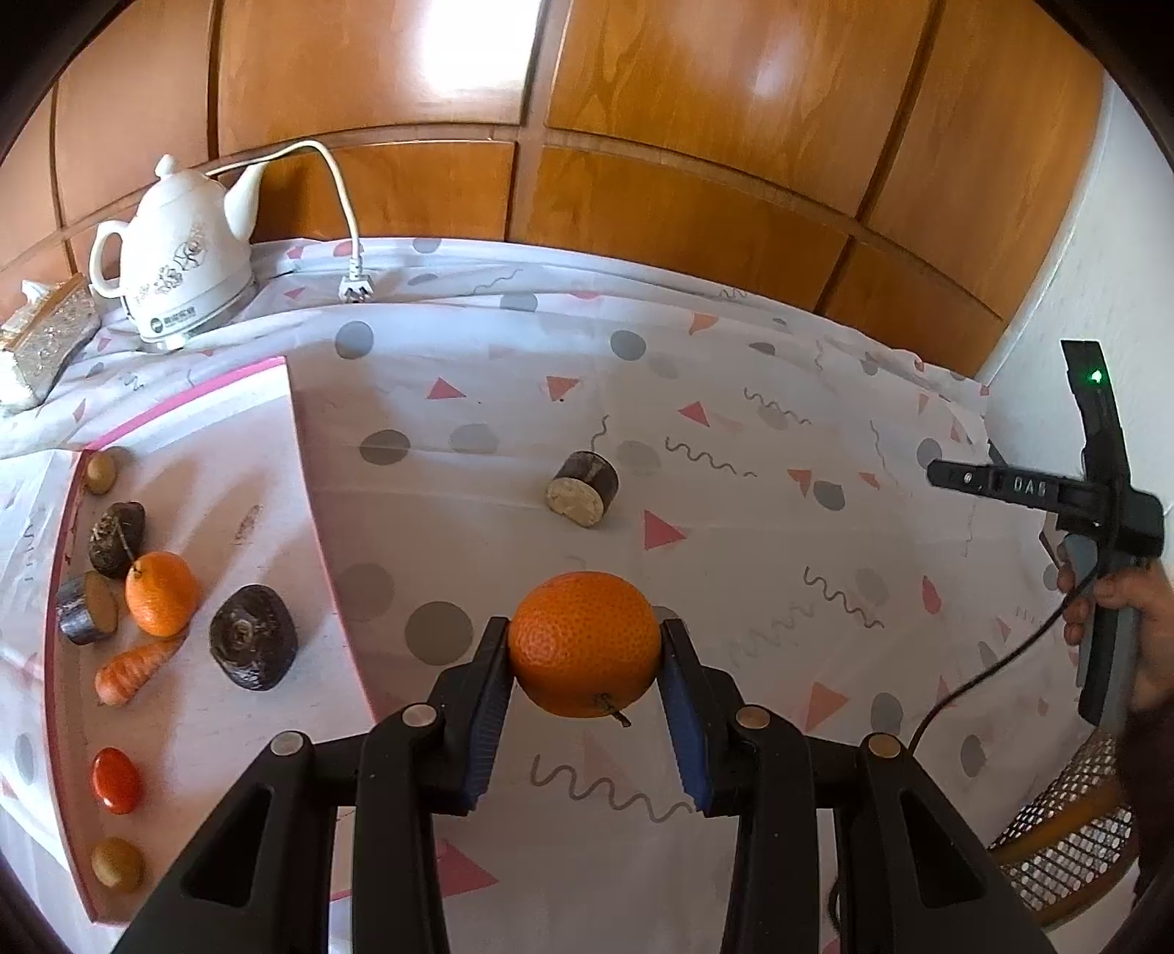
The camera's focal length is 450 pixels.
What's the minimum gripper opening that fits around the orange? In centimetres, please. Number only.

3.5

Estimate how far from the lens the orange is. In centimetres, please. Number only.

9.4

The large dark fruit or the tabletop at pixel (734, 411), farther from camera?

tabletop

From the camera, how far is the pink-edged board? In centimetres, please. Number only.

21.5

